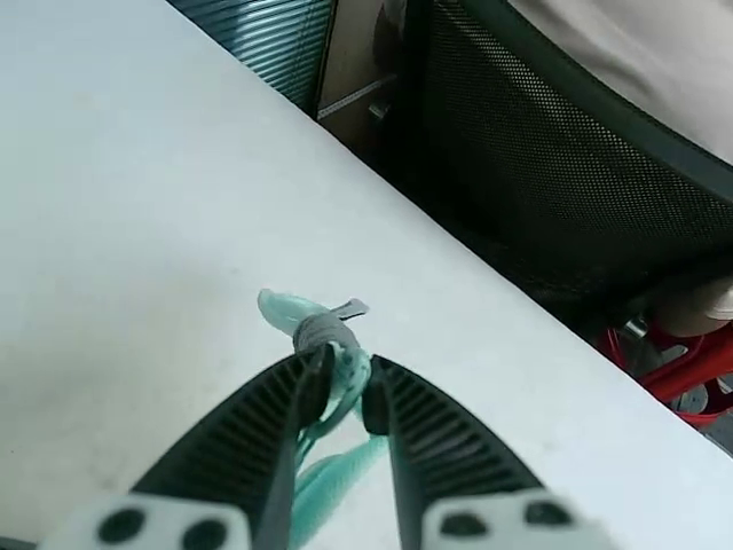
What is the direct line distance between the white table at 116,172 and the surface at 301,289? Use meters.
0.13 m.
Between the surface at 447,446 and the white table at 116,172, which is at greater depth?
The white table at 116,172.
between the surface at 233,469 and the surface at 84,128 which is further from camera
The surface at 84,128.
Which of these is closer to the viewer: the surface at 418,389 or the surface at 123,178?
The surface at 418,389.
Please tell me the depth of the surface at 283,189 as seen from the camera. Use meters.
0.35 m.
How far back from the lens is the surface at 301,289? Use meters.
0.32 m.
